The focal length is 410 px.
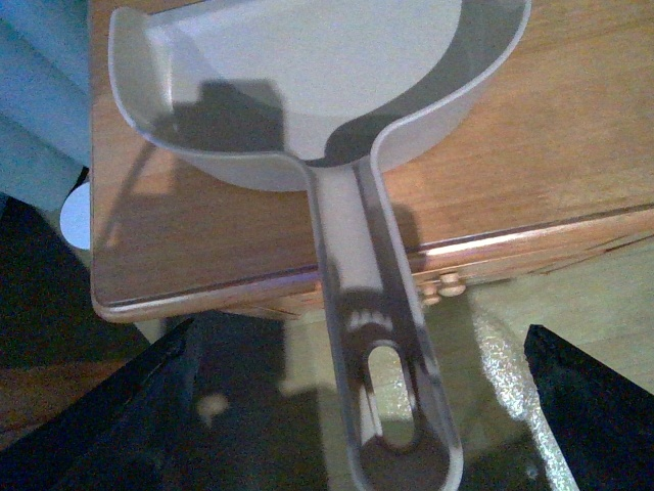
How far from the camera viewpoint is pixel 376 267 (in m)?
0.14

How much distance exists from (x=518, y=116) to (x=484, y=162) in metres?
0.03

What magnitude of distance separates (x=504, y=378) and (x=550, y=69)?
0.55 meters

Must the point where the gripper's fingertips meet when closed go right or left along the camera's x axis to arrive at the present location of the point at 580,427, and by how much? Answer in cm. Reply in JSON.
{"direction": "right", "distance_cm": 4.3}

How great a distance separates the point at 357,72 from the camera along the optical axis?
24.6cm

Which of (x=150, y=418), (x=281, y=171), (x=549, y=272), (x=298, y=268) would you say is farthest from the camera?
(x=549, y=272)

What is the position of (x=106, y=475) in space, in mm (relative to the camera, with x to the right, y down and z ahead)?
(-35, 36, 64)

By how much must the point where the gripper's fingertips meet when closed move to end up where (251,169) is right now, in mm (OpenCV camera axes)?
(-42, -58, 80)

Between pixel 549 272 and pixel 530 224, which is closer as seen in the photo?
pixel 530 224

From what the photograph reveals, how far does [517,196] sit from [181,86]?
0.695 ft

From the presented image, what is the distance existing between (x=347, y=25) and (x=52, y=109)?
48.1 cm

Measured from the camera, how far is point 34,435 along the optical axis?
64mm

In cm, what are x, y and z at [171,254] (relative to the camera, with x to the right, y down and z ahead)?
(-8.9, 0.2, 23.3)

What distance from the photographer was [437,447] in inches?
4.38

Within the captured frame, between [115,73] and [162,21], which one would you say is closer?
[115,73]

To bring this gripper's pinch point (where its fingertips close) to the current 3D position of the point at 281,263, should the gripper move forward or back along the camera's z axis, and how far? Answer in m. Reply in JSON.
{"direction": "forward", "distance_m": 0.122}

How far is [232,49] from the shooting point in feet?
0.85

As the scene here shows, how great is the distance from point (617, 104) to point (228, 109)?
22.0cm

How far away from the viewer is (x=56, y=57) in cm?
47.7

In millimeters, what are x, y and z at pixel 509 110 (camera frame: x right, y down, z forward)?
(102, -78, 226)

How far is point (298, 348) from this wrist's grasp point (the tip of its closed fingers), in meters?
0.64

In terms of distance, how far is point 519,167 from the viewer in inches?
8.57

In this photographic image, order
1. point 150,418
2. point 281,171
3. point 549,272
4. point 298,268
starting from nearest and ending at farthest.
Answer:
point 150,418 → point 281,171 → point 298,268 → point 549,272

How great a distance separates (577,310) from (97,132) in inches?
27.86

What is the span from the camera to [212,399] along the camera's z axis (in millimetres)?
721

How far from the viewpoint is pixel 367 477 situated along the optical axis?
0.11 metres

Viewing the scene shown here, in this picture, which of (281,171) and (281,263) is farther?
(281,263)
